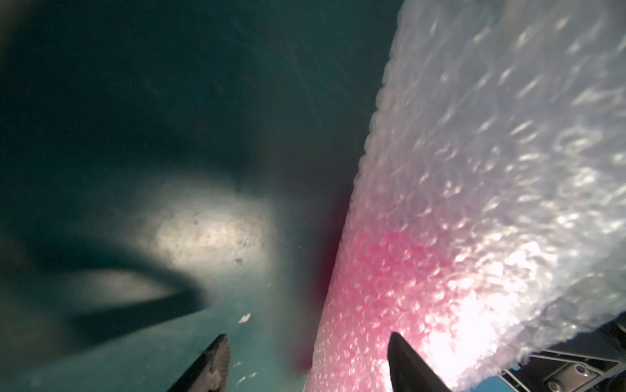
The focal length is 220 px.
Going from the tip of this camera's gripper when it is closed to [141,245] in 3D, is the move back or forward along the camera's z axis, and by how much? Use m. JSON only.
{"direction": "back", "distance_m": 0.025}

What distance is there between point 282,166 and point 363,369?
0.128 metres

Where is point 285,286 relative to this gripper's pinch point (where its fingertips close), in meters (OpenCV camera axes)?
(-0.015, -0.003, 0.036)

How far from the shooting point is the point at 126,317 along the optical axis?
3.09 inches

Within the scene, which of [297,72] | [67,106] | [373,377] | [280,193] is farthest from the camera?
[373,377]

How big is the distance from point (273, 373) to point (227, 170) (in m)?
0.172

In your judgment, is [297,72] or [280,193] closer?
[297,72]

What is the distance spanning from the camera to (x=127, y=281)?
73 mm

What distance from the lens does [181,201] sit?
72 millimetres

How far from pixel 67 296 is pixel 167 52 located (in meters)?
0.071

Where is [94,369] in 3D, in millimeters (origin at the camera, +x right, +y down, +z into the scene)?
(-79, 58, 80)

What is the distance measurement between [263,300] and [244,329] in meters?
0.019

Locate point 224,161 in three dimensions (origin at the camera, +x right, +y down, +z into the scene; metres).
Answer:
(-0.029, -0.013, 0.075)

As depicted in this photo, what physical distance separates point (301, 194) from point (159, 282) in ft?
0.212

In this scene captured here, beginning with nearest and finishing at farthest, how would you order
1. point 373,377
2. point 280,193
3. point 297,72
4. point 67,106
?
point 67,106
point 297,72
point 280,193
point 373,377

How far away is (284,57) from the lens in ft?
0.233

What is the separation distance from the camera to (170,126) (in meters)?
0.061

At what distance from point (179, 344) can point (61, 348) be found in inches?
1.59

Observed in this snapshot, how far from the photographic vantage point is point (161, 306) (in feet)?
0.281

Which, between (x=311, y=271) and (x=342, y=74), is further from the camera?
(x=311, y=271)

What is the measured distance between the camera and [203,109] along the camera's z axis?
64mm

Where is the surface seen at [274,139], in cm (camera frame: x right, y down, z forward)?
(-1.4, -2.2, 8.3)

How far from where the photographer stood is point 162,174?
66mm

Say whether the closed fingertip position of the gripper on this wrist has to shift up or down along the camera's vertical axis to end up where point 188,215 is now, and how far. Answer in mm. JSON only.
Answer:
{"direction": "up", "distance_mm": 46}

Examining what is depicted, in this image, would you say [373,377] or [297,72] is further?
[373,377]

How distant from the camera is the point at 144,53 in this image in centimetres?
5.1

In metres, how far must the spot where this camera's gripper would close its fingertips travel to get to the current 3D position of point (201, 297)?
0.049
